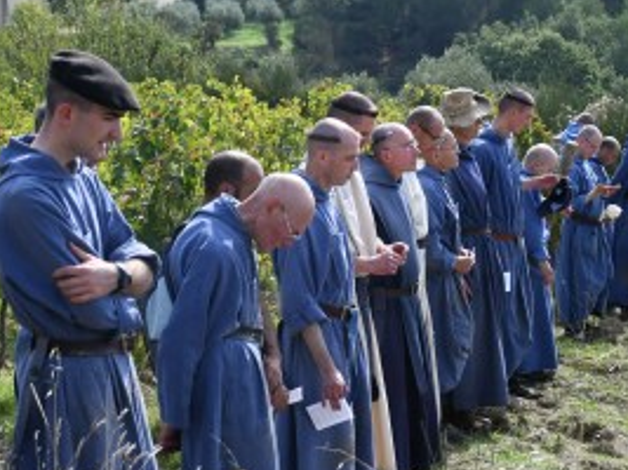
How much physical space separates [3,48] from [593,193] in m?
27.6

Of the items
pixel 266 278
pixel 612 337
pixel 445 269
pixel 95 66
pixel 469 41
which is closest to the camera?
pixel 95 66

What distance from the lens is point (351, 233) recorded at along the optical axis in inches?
305

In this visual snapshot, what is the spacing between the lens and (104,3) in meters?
39.0

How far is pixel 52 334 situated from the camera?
4.95m

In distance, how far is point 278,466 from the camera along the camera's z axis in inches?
249

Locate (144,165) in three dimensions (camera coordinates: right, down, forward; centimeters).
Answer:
(-122, -50, 1060)

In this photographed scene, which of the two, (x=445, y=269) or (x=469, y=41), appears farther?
(x=469, y=41)

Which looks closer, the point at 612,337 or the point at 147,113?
the point at 147,113

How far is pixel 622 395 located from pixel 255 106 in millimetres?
3858

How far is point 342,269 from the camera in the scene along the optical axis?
23.2 ft

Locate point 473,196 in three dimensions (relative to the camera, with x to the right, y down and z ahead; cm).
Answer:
(108, -26, 1000)

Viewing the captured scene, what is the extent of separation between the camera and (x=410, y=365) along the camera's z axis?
8.58m

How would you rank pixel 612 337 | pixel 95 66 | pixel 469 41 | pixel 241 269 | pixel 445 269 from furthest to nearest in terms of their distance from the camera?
pixel 469 41, pixel 612 337, pixel 445 269, pixel 241 269, pixel 95 66

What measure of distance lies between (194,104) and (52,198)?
6769mm

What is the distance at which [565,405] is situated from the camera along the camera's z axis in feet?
36.2

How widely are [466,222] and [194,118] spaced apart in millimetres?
2315

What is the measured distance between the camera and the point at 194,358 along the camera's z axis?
5689 millimetres

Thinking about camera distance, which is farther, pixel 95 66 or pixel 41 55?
pixel 41 55

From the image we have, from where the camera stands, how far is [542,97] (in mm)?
26587

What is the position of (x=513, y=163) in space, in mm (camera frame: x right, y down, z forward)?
(1418, -508, 10478)

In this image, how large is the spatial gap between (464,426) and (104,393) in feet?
18.4

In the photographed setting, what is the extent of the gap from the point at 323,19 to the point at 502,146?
67.8m
